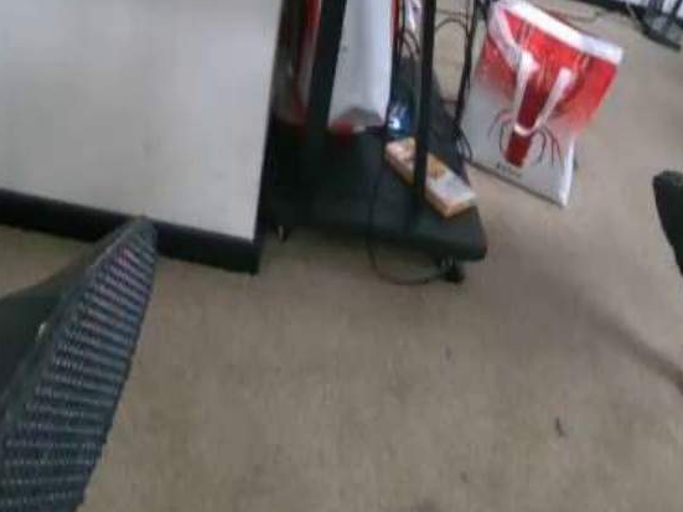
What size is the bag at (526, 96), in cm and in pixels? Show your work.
Physical size ~ 25.6 cm
Endpoints: (472, 76), (587, 120)
Size in pixels = sqrt((587 - 472)**2 + (120 - 76)**2) = 123 px
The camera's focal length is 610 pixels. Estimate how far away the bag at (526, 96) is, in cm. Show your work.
Distance from the camera = focal length * physical size / size in pixels = 610 * 25.6 / 123 = 127.0 cm
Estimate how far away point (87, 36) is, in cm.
83.0
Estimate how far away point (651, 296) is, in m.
1.215
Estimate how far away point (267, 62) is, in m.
0.855
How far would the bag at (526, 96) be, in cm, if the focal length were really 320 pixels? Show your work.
Distance from the camera = focal length * physical size / size in pixels = 320 * 25.6 / 123 = 66.6 cm
